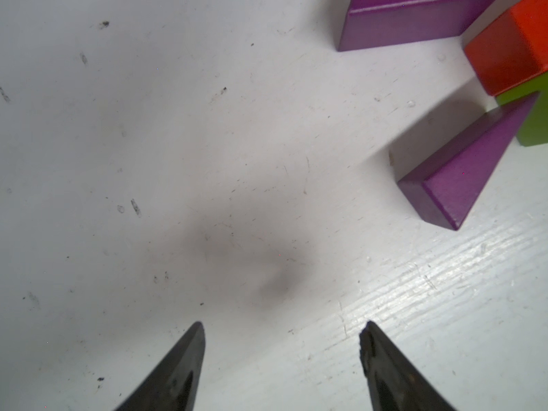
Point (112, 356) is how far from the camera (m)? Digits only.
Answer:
0.161
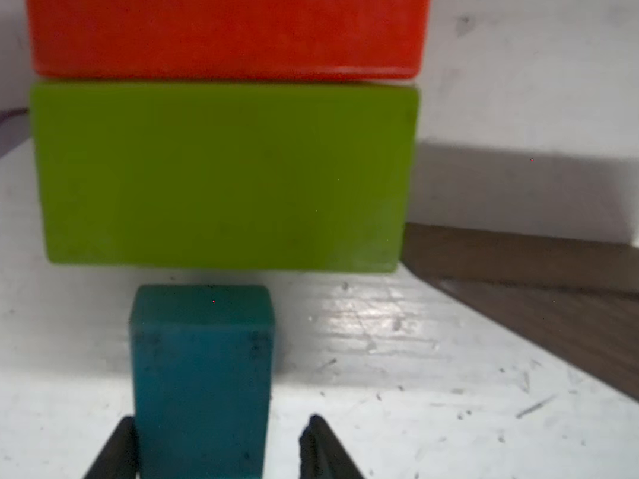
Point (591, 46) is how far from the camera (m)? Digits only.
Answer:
0.097
